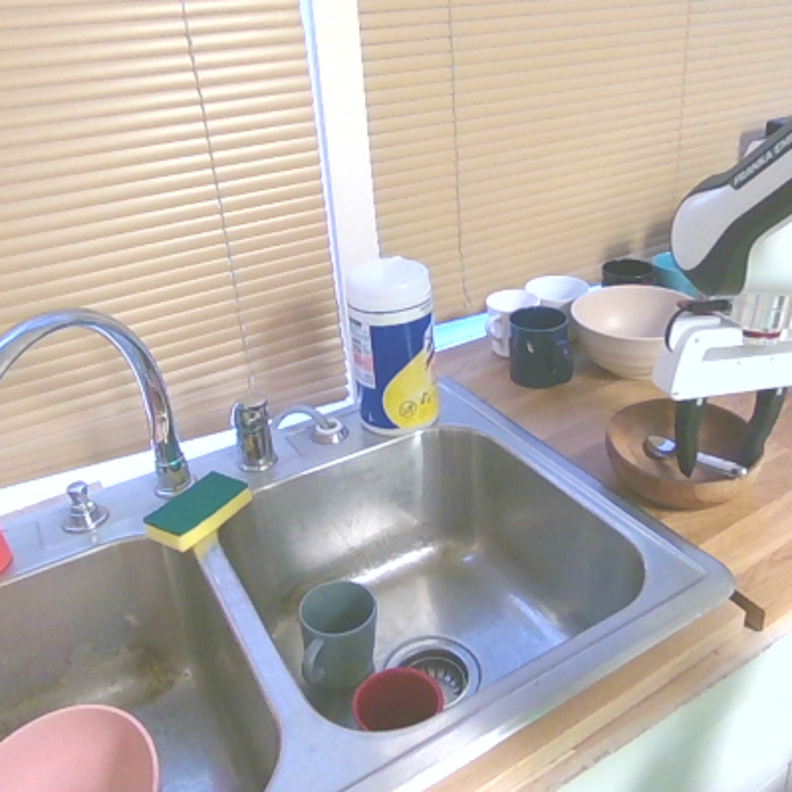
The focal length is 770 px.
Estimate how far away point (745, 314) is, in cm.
74.1
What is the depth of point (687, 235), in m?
0.638
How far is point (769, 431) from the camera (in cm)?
83.2
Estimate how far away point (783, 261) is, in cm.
61.7
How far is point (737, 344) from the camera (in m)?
0.765
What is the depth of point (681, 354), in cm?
74.0
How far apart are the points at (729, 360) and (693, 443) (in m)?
0.096
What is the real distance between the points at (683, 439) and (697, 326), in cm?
13.4
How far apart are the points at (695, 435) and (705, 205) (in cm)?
27.5
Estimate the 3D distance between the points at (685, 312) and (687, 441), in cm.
14.6
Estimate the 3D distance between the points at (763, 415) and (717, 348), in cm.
12.6
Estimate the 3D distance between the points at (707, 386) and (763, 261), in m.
0.190
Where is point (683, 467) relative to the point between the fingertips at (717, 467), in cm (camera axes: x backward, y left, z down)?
2.1, 4.3, -0.4
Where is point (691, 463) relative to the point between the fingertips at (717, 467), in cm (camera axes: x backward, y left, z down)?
3.2, 3.9, -1.0
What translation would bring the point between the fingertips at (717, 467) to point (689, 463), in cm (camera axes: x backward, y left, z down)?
3.3, 4.1, -1.1
